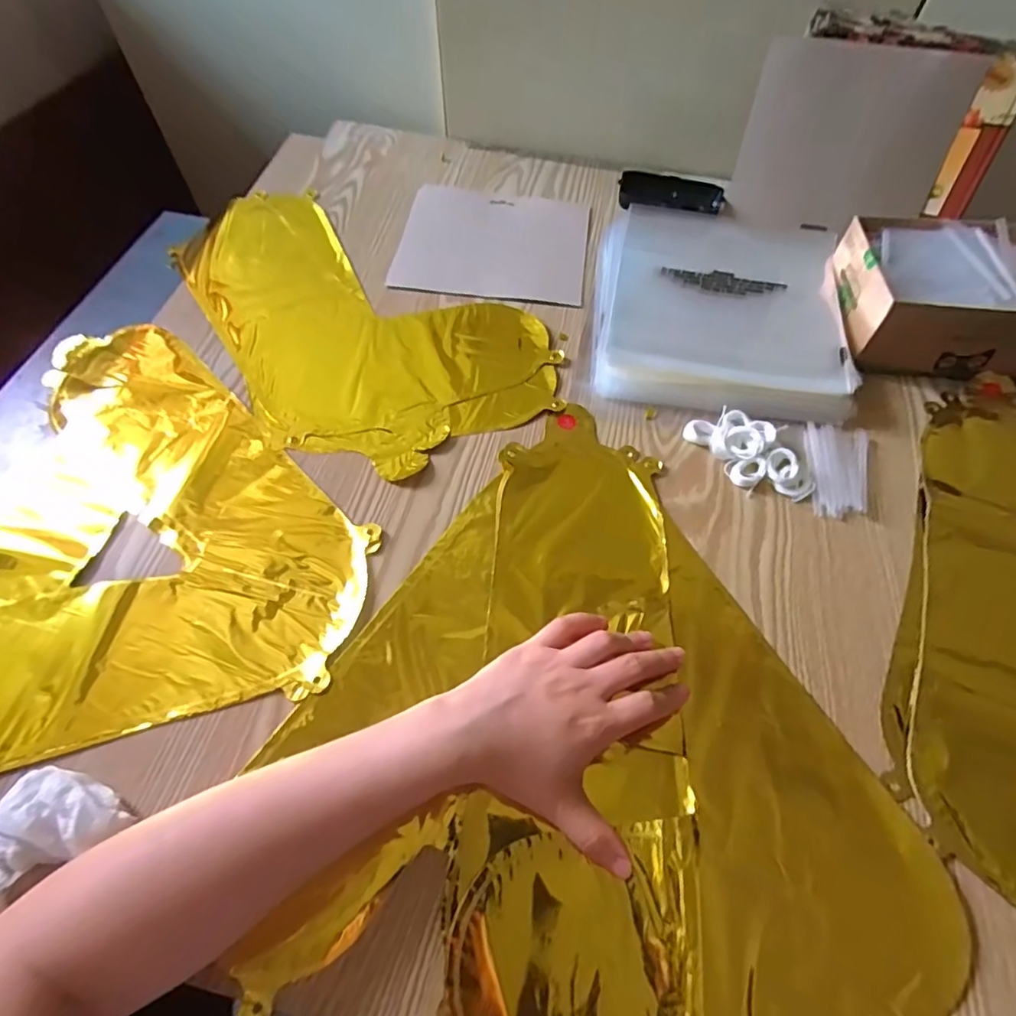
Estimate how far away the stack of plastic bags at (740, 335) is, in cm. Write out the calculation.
Endpoints: (591, 379), (861, 379)
Actual span ≈ 25.1 cm
Span in the image = 861 - 591 = 270 px
Focal length ≈ 560 px
Distance from the camera = focal length · actual span / span in the image = 560 · 25.1 / 270 = 52.1 cm
